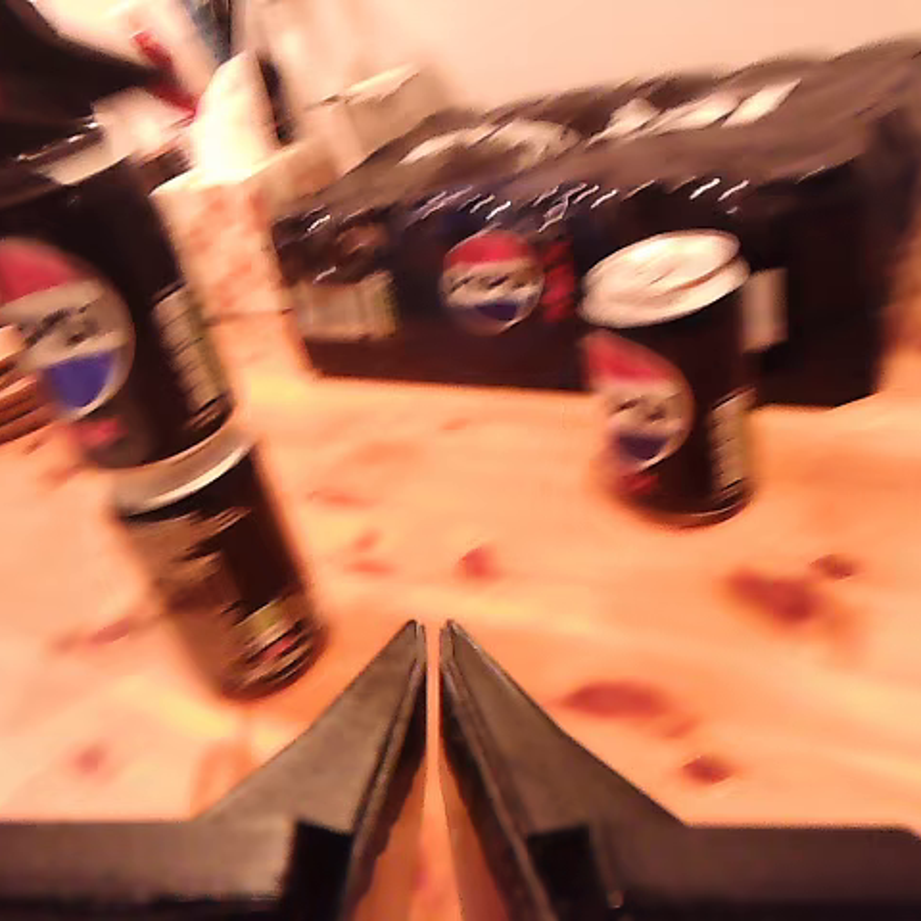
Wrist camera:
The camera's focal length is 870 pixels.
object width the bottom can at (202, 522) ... 5 cm.
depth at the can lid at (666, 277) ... 35 cm.
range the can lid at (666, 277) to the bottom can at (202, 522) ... 21 cm.
